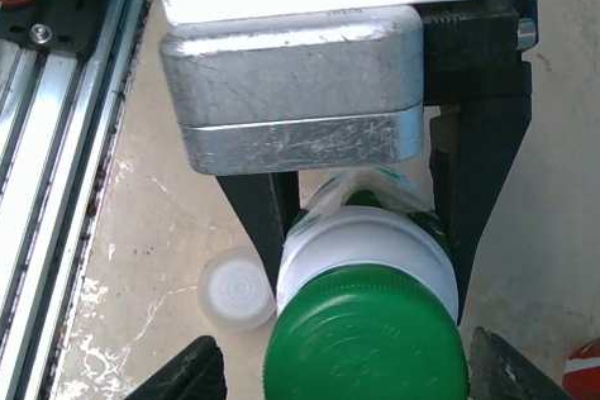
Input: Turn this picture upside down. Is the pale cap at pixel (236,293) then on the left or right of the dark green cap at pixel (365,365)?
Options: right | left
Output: right
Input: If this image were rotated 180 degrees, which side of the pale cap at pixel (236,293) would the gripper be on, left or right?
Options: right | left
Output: left
